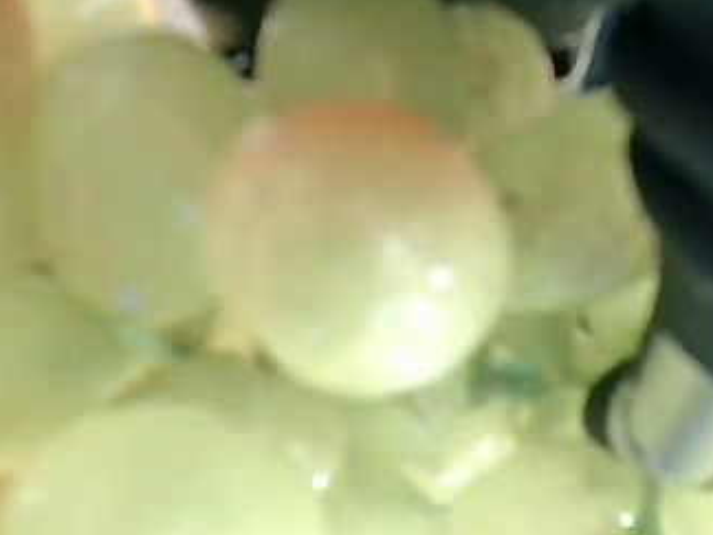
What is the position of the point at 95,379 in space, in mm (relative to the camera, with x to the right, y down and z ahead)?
(-31, 14, 89)

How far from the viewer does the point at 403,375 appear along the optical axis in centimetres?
7.0

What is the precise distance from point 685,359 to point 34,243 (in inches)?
2.92

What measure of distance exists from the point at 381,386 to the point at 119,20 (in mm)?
76

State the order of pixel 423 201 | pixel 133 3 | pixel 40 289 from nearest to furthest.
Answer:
pixel 423 201
pixel 40 289
pixel 133 3

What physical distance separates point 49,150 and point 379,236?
0.04 meters

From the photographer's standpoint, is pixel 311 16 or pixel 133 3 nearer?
pixel 311 16

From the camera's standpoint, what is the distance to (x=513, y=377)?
10.4 cm

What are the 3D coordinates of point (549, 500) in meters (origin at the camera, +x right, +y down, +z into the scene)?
(0.031, 0.038, 0.105)

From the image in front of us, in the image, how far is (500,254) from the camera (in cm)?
6.9

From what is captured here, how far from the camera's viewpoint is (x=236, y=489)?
0.08m

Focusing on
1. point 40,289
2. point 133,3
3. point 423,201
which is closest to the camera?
point 423,201

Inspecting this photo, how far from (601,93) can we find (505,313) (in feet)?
0.11

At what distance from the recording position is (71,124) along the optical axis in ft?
0.28

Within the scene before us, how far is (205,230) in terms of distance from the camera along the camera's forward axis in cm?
7.8

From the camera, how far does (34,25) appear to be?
105 millimetres

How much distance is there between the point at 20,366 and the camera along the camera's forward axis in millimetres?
85

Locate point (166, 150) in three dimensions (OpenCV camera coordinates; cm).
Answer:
(-2.0, -1.2, 8.2)

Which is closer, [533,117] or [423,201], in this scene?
[423,201]

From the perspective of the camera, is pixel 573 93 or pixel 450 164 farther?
pixel 573 93

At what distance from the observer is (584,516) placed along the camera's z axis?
0.10 metres

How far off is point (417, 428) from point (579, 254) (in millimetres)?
37
